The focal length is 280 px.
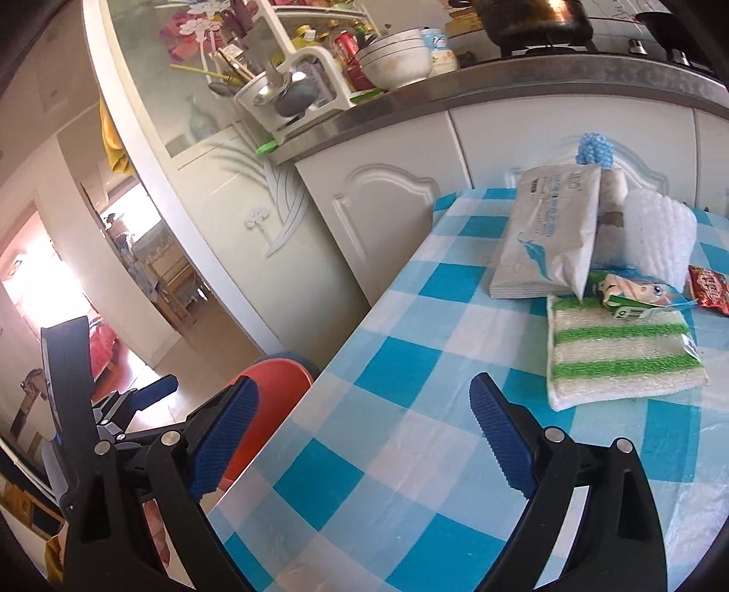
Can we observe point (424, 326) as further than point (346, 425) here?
Yes

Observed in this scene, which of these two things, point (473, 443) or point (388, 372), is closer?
point (473, 443)

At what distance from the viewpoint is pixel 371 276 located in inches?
30.05

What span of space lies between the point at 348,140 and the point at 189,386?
1692 mm

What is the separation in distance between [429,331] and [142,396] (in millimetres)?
269

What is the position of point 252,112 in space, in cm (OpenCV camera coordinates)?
(-24.4, -40.5, 46.5)

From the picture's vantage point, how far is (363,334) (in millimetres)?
270

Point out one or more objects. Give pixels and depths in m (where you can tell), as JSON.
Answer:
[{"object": "checked worktop", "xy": [410, 456], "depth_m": 0.163}, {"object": "crumpled green-and-white carton", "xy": [638, 296]}, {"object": "green-striped cloth", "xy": [624, 360]}, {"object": "red wrapper", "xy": [709, 292]}, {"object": "white foam net sleeve", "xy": [661, 237]}, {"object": "white tissue pack", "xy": [547, 242], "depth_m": 0.193}]

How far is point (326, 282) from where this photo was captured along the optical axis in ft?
2.775

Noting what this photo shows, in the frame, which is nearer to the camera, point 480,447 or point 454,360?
point 480,447

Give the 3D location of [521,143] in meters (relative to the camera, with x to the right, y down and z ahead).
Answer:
(0.228, -0.234, 0.320)

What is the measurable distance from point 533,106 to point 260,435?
27.80 inches

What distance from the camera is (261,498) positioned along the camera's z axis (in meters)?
0.170

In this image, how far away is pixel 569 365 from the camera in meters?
0.136

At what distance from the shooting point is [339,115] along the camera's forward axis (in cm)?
42.7

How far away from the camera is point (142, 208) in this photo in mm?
2025

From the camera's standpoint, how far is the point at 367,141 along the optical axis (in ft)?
1.535

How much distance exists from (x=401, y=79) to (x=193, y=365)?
6.442ft
